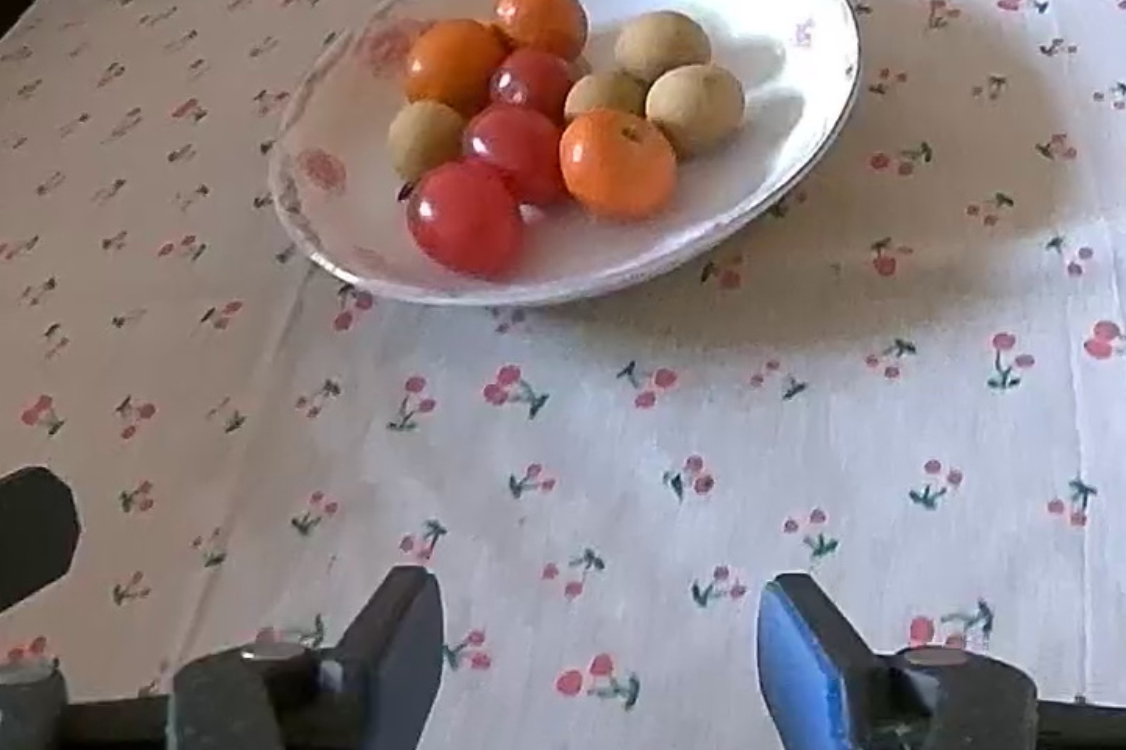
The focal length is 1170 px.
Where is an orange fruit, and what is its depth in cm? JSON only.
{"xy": [616, 163], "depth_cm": 32.8}
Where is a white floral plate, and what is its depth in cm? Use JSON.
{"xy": [772, 14], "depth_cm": 37.4}
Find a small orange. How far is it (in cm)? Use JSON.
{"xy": [538, 7], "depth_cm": 37.8}
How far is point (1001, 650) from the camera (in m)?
0.24
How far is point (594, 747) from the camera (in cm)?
24.9
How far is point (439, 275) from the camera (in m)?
0.34
